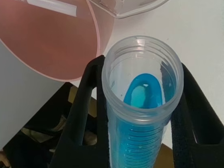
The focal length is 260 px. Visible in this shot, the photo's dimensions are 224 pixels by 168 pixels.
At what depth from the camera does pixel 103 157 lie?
7.6 cm

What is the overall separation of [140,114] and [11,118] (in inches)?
25.11

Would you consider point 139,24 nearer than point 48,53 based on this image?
Yes

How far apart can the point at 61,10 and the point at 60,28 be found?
56 mm

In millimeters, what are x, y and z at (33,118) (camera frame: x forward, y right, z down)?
(944, -282, 125)

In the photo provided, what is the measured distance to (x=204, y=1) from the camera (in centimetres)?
22.3

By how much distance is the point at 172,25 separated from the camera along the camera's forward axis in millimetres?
255

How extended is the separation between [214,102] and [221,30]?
9.3cm

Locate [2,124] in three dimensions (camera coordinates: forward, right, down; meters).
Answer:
(0.646, -0.269, 0.099)

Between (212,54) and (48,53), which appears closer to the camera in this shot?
(212,54)

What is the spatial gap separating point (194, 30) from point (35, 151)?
821 mm

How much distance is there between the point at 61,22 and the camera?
0.30m

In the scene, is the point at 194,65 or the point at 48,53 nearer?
the point at 194,65

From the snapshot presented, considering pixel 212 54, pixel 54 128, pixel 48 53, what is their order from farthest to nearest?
pixel 54 128 > pixel 48 53 > pixel 212 54

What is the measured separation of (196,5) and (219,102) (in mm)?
118

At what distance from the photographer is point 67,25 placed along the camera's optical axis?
30.3cm

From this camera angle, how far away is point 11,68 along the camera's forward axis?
538mm

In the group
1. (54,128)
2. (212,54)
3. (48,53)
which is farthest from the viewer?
(54,128)

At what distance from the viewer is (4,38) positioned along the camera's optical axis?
0.29 m

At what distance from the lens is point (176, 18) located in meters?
0.25

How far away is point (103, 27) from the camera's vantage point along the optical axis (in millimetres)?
211

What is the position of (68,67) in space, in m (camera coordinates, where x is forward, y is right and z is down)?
(0.279, -0.046, -0.018)

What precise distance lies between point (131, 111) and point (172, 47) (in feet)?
0.62
